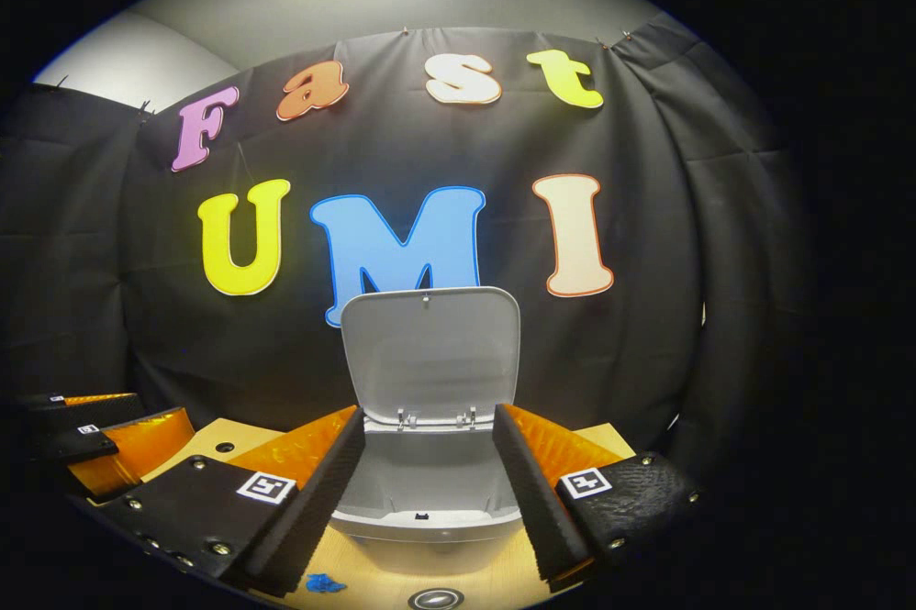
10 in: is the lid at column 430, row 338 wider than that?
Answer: nope
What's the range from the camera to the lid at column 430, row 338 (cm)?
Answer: Somewhere near 31.5 cm.
